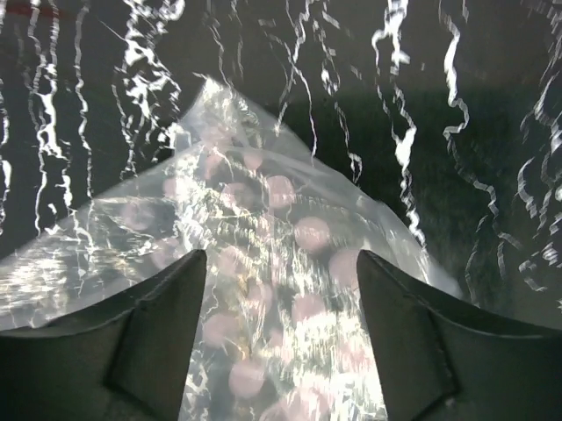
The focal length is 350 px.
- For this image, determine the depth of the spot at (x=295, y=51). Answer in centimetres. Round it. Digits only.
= 28
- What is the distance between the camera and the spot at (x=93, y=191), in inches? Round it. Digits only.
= 12
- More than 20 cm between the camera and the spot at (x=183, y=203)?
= yes
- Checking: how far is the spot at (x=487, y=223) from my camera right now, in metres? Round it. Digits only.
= 0.25
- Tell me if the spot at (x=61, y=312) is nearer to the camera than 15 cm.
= no
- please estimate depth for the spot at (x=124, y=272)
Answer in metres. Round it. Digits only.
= 0.31
